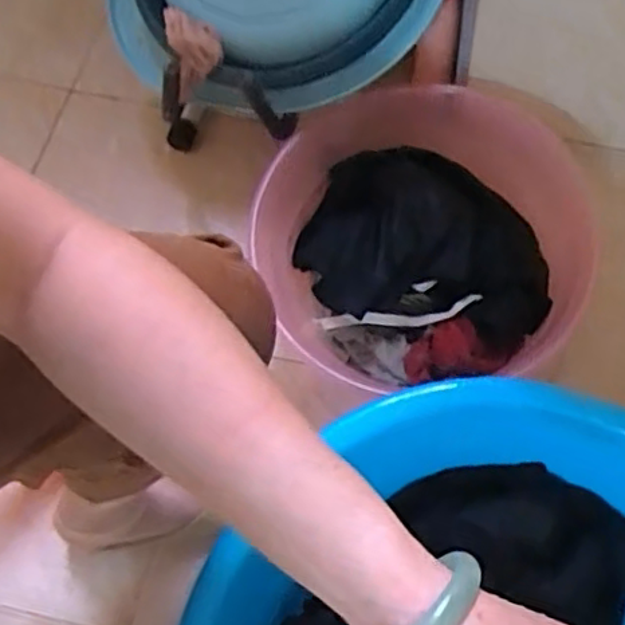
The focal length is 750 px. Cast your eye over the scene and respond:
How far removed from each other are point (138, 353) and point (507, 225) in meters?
0.547

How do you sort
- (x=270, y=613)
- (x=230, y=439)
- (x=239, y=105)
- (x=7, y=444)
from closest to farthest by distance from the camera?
1. (x=230, y=439)
2. (x=7, y=444)
3. (x=270, y=613)
4. (x=239, y=105)

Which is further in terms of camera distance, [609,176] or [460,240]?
[609,176]

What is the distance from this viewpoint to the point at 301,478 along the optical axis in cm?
32.1

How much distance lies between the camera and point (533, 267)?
759 millimetres

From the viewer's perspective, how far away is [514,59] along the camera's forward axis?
31.02 inches

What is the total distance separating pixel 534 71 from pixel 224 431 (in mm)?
627

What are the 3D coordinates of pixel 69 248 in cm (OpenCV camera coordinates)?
(-10.3, -2.8, 33.3)

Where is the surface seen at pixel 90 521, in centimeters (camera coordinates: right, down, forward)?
(-19.4, 18.3, 70.6)

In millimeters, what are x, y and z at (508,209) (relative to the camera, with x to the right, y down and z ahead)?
(213, -111, 793)

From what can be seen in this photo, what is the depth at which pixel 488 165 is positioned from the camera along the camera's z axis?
787mm

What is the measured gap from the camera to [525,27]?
743 millimetres

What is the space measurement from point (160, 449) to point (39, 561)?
1.742ft

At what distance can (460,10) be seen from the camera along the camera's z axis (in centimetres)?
77.2

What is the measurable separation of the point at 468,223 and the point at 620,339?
0.681 feet

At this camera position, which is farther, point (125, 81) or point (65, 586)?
point (125, 81)

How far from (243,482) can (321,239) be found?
50.8 centimetres

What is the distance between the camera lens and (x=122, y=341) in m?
0.329

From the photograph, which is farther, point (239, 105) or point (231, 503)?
point (239, 105)

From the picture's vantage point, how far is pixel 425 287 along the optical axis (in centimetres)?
75.2

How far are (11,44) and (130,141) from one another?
0.817ft

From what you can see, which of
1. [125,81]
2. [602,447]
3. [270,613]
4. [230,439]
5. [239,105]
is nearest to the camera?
[230,439]

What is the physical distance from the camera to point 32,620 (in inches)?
30.58
